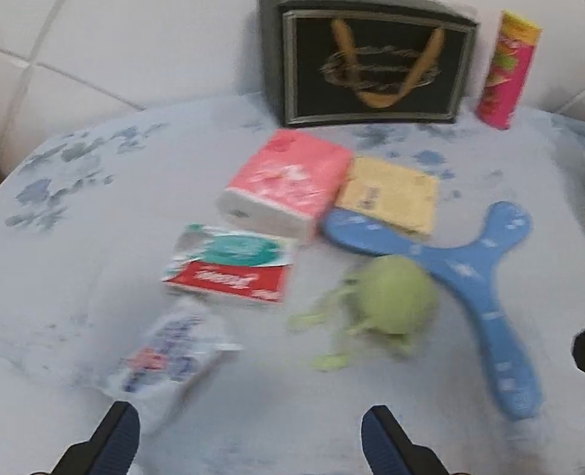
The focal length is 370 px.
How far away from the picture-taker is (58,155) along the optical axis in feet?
1.556

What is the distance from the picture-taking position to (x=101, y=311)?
0.302 metres

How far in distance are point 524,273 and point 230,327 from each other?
1.023 feet

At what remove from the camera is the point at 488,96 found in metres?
0.527

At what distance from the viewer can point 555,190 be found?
0.454 meters

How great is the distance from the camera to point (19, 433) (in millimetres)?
218

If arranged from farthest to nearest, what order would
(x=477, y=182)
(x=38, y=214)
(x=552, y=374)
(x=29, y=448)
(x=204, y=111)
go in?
(x=204, y=111)
(x=477, y=182)
(x=38, y=214)
(x=552, y=374)
(x=29, y=448)

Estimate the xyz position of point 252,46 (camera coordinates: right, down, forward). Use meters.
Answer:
(-0.051, -0.304, 0.527)

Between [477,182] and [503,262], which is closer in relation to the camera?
[503,262]

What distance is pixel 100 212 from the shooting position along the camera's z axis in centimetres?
38.7

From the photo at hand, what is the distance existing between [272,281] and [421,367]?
142 mm

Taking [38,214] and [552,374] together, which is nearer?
[552,374]

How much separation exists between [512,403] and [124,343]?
334mm

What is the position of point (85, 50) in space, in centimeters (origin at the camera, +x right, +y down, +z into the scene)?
(-29.8, -30.7, 45.7)

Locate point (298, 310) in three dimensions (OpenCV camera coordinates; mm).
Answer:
(6, 61, 308)

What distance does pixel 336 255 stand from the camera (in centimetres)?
34.8

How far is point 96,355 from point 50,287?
106 mm

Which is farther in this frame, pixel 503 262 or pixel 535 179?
pixel 535 179

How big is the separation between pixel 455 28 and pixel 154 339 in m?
0.508

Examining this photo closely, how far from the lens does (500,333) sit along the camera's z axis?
287 mm

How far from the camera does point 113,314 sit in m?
0.300

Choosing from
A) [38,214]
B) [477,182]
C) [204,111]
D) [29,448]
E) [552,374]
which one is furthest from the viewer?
[204,111]

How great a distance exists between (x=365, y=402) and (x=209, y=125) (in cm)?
40.8
